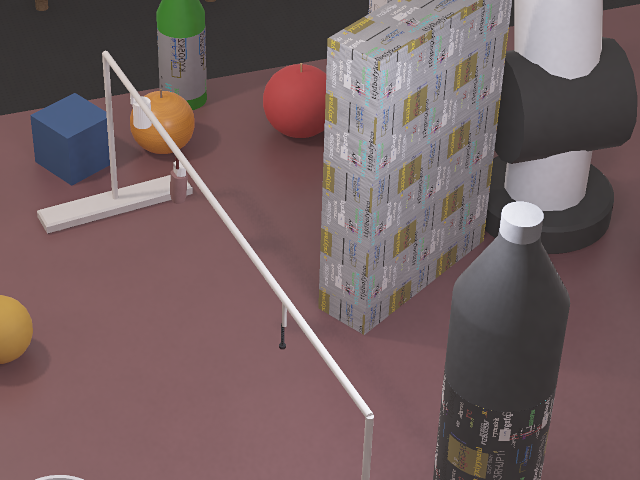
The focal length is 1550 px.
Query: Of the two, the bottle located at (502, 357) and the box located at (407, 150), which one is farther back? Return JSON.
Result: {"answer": "box"}
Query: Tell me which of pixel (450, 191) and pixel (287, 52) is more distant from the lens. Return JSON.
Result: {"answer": "pixel (287, 52)"}
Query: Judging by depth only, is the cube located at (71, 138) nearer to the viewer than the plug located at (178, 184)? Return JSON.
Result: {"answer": false}
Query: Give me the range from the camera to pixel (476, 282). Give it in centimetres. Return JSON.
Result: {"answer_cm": 114}
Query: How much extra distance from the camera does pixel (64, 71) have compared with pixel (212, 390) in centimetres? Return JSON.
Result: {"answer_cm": 188}
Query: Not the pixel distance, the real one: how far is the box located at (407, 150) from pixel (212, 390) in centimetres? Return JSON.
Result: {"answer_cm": 28}
